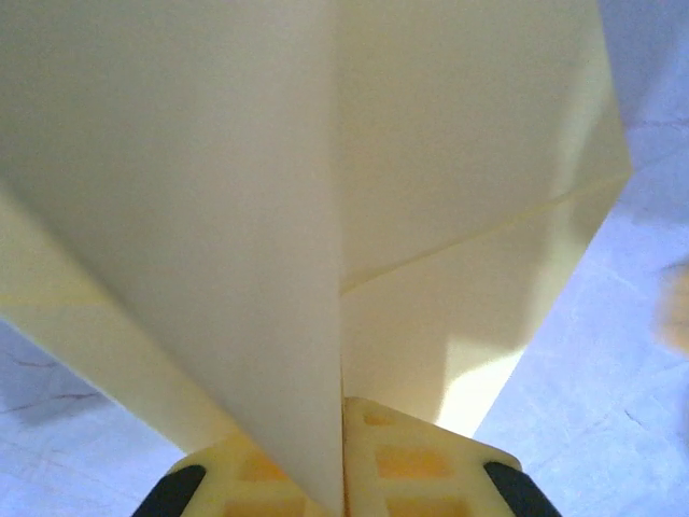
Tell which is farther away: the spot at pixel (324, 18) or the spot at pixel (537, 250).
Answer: spot at pixel (537, 250)
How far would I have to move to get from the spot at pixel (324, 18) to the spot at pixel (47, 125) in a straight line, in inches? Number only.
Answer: 1.9
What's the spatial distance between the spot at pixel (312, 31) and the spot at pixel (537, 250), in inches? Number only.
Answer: 2.7
